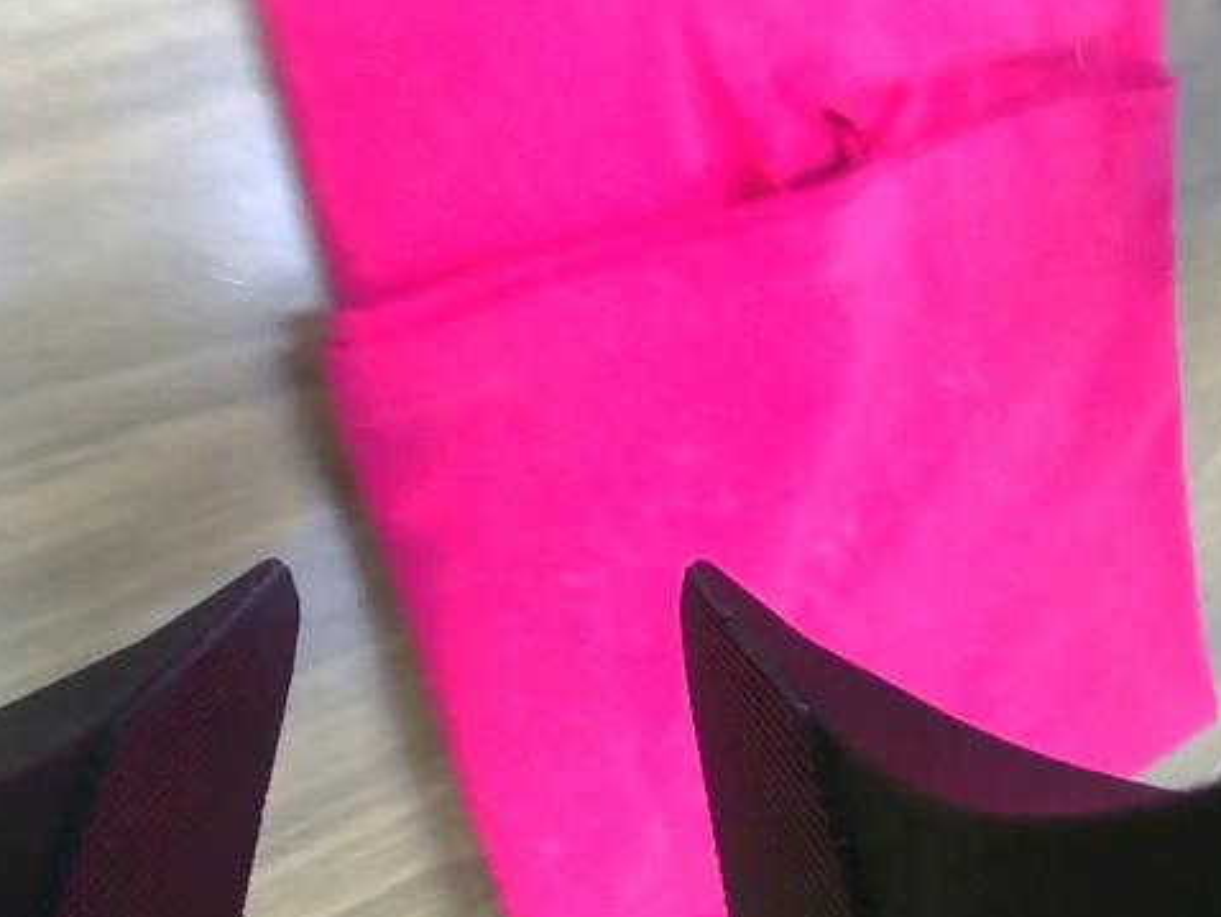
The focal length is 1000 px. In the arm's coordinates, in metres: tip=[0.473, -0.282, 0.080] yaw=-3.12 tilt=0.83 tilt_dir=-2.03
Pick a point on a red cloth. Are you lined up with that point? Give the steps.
Red cloth: pixel (736, 157)
Spot straight below the gripper: (377, 519)
Offset right in the picture ≈ 0.084 m
Offset up in the picture ≈ 0.072 m
Picture right, in the arm's axes = (cos(yaw), sin(yaw)) = (cos(-3.12), sin(-3.12)) = (-1.000, -0.022)
Picture up, in the arm's axes = (-sin(yaw), cos(yaw)) = (0.022, -1.000)
Move = offset right × picture right + offset up × picture up = 0.084 × (-1.000, -0.022) + 0.072 × (0.022, -1.000) = (-0.082, -0.074) m
Goal = tip + move = (0.473, -0.282) + (-0.082, -0.074) = (0.391, -0.356) m
Distance to move = √((-0.082)² + (-0.074)²) = 0.110 m
Lined up (within 0.02 m)? 0.110 ≥ 0.02, so no
